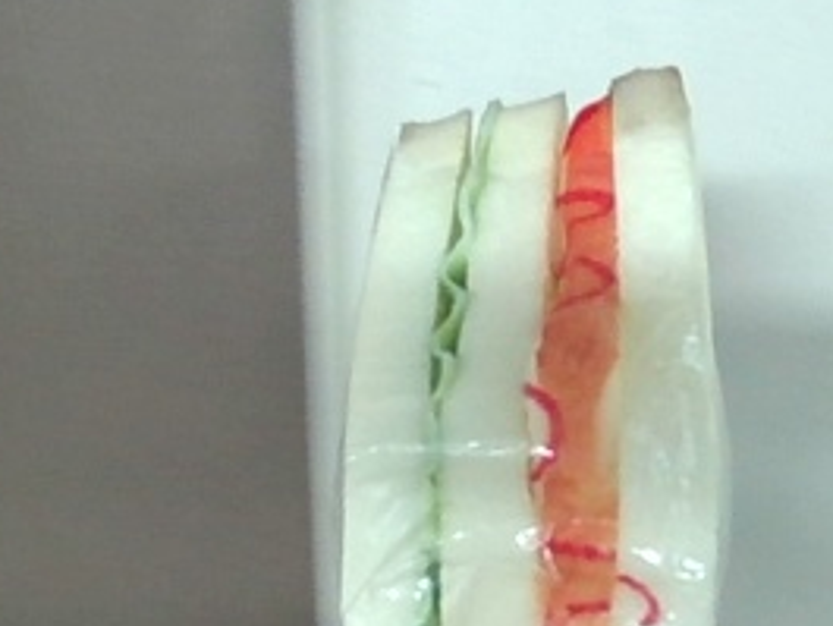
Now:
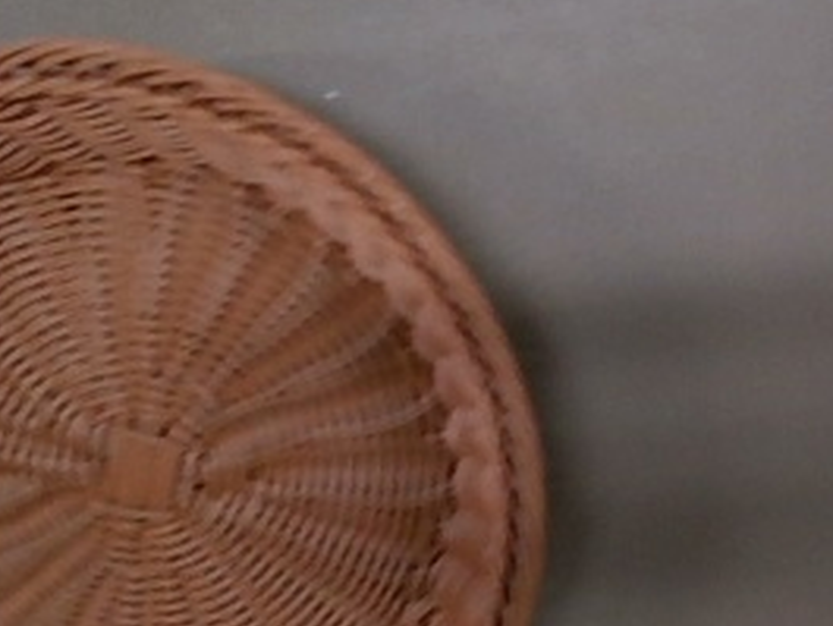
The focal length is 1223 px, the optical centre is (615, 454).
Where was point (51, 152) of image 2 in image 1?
out of view
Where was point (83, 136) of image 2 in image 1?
out of view
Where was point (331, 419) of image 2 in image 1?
out of view
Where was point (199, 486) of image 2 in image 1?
out of view
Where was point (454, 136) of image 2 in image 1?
out of view
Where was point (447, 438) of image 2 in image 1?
out of view
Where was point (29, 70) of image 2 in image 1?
out of view
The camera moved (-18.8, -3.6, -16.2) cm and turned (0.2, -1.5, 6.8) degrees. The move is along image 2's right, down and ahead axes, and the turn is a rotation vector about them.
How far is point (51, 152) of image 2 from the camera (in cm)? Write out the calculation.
In image 1: out of view, so can't triangulate
Depth by eye ≈ 40.3 cm
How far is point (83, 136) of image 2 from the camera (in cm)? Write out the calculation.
In image 1: out of view, so can't triangulate
Depth by eye ≈ 39.5 cm
